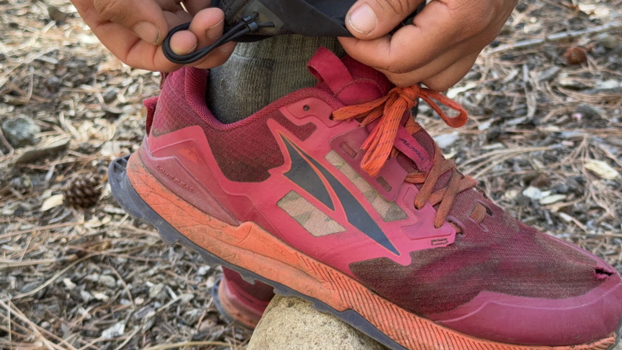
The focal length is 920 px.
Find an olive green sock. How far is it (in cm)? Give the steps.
Pixel: (262, 73)
Edges: (208, 103), (336, 38)
Apparent span = √((336 - 208)² + (103 - 38)²) = 144 px
True span ≈ 8.0 cm
Depth = focal length · true span / apparent span = 920 · 8.0 / 144 = 51.1 cm
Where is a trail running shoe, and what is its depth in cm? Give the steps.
Pixel: (370, 224)
Edges: (149, 122), (615, 336)
Apparent span = √((615 - 149)² + (336 - 122)²) = 513 px
True span ≈ 27.4 cm
Depth = focal length · true span / apparent span = 920 · 27.4 / 513 = 49.1 cm
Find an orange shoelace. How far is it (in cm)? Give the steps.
Pixel: (388, 137)
Edges: (375, 99), (454, 200)
Apparent span = √((454 - 375)² + (200 - 99)²) = 128 px
True span ≈ 6.9 cm
Depth = focal length · true span / apparent span = 920 · 6.9 / 128 = 49.6 cm
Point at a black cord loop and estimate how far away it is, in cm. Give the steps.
Pixel: (224, 38)
Edges: (163, 54), (271, 22)
Apparent span = √((271 - 163)² + (54 - 22)²) = 113 px
True span ≈ 5.6 cm
Depth = focal length · true span / apparent span = 920 · 5.6 / 113 = 45.6 cm
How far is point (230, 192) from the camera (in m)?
0.50
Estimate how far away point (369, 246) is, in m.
0.48
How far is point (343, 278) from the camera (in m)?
0.49
